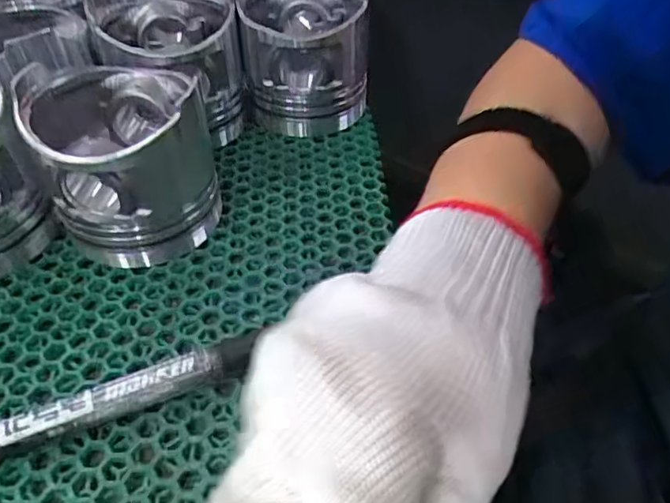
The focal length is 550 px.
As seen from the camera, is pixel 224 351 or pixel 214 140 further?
pixel 214 140

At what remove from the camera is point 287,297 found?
29.3 centimetres

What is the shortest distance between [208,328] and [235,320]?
0.046 ft

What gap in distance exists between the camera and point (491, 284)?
0.18 meters

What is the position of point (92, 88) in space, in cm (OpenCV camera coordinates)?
(-13.6, -9.2, 30.8)

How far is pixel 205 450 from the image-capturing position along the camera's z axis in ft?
0.77

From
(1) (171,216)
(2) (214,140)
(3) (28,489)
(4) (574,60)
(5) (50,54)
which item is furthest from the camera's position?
(2) (214,140)

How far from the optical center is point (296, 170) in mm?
367

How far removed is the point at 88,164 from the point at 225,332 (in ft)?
0.34

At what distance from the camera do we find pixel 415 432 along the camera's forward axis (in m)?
0.13

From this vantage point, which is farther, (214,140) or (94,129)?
(214,140)

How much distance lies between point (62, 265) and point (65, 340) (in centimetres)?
5.3

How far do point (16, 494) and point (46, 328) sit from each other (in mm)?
85

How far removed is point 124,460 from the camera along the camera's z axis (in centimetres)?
23.1

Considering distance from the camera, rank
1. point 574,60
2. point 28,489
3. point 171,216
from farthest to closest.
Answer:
point 171,216, point 574,60, point 28,489

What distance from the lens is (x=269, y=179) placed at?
1.183 feet

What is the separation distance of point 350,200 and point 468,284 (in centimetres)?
18.2

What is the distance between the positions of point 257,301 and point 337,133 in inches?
6.17

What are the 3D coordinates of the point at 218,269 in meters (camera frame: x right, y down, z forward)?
(-0.065, 0.010, 0.305)

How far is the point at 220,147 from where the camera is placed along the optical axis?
38.2 centimetres

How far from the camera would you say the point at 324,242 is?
0.32 meters

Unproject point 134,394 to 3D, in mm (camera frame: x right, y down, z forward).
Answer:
(-86, 61, 235)

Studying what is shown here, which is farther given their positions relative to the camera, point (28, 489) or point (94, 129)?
point (94, 129)
